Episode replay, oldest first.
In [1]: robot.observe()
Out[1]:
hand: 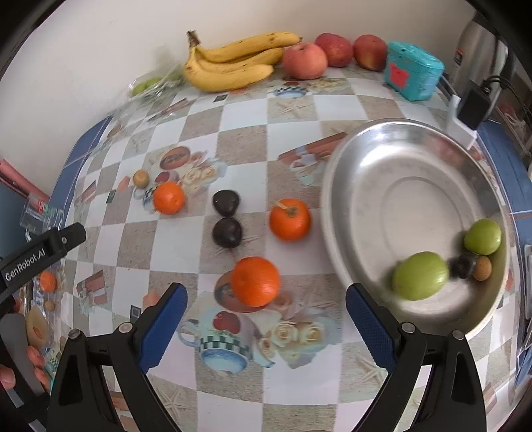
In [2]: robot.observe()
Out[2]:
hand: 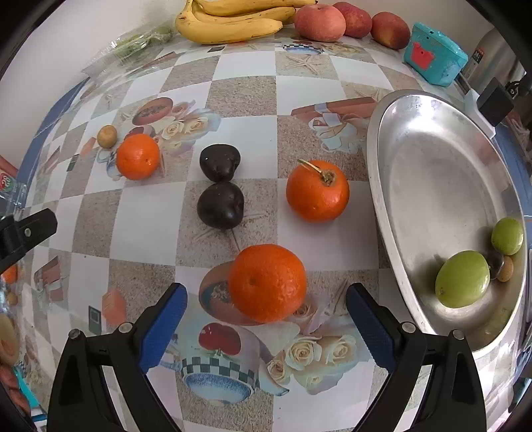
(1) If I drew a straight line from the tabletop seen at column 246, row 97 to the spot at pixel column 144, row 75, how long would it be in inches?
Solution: 7.5
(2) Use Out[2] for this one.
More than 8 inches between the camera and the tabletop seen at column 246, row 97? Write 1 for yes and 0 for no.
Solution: 0
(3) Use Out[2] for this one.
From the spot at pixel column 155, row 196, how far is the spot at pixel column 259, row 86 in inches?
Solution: 5.5
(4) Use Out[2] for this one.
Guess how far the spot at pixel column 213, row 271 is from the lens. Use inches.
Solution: 4.8
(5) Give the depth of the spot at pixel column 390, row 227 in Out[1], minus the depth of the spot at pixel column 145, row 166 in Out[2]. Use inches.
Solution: 1.6
